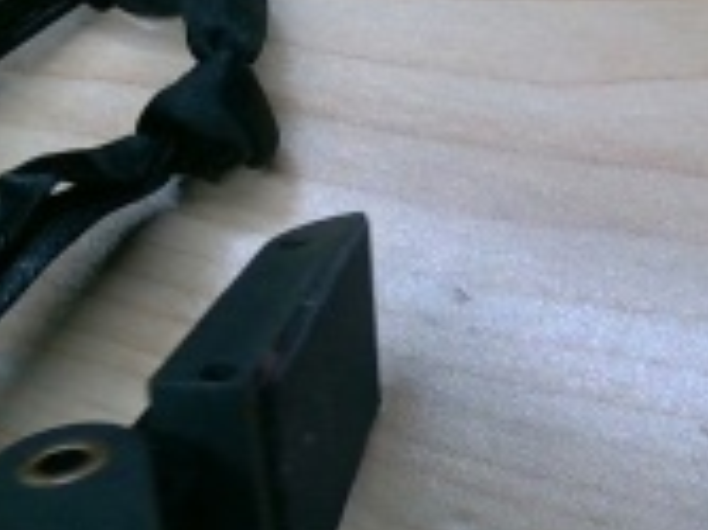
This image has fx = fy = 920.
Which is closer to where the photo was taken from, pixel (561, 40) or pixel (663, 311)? Pixel (663, 311).
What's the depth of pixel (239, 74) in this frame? 0.122 m.
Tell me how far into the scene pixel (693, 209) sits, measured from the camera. 0.114 m.
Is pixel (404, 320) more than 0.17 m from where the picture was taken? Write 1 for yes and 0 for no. 0
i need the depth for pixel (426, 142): 0.126 m.
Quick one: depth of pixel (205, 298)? 0.122 m.
